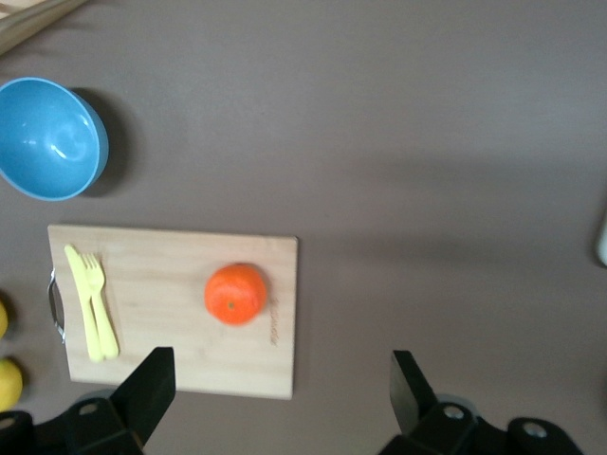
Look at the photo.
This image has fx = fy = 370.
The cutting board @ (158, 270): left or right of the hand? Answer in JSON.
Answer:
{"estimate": "left"}
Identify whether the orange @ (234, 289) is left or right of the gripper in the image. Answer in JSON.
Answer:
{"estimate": "left"}
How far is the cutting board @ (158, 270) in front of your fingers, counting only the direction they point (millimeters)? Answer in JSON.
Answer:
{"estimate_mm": 325}
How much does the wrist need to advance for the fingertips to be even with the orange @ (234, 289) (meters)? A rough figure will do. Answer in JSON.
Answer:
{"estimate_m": 0.27}
